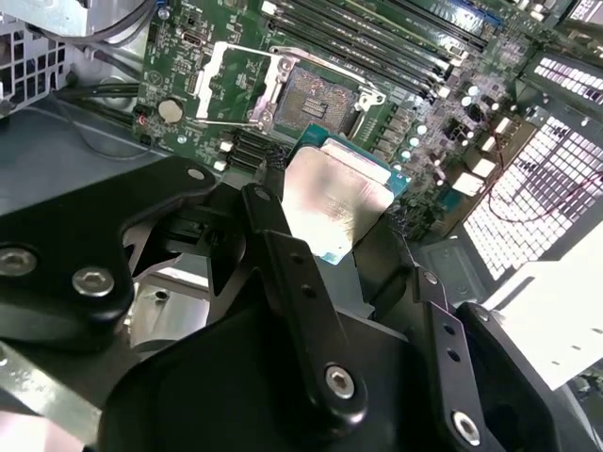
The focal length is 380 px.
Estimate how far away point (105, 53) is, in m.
0.31
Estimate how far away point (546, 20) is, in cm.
21.7
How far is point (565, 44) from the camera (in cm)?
22.9
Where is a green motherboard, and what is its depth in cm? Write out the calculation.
Location: (409, 79)
Opposite edges: (136, 118), (513, 118)
Size in the image = 513 - 136 = 377 px
Actual size ≈ 32.2 cm
Depth = focal length · actual size / size in the image = 380 · 32.2 / 377 = 32.5 cm
